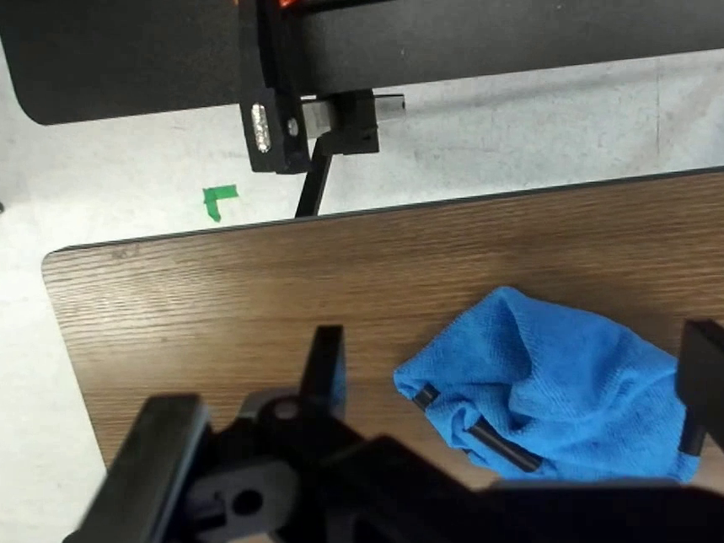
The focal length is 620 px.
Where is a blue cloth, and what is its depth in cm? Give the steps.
Pixel: (532, 366)
Edge pixels: (418, 354), (679, 436)
Apparent size = √((679 − 418)² + (436 − 354)²) = 274 px
Real size ≈ 15.2 cm
Depth = focal length × real size ÷ apparent size = 620 × 15.2 ÷ 274 = 34.4 cm
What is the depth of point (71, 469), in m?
1.520
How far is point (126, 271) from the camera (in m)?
0.432
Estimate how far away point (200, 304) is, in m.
0.424
